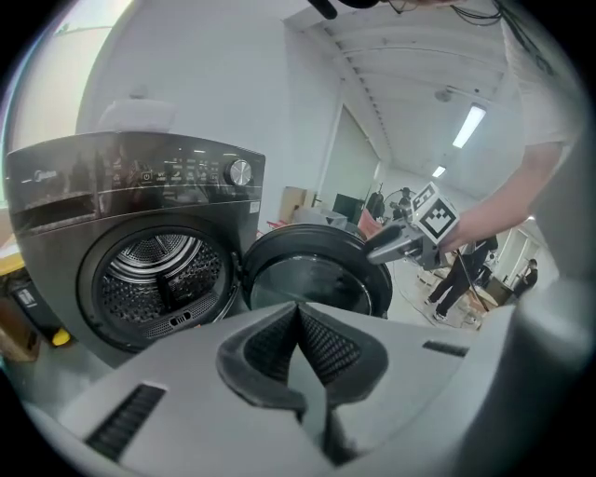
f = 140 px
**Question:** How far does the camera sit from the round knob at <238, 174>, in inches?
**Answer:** 12.1

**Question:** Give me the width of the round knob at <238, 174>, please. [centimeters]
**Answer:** 5.8

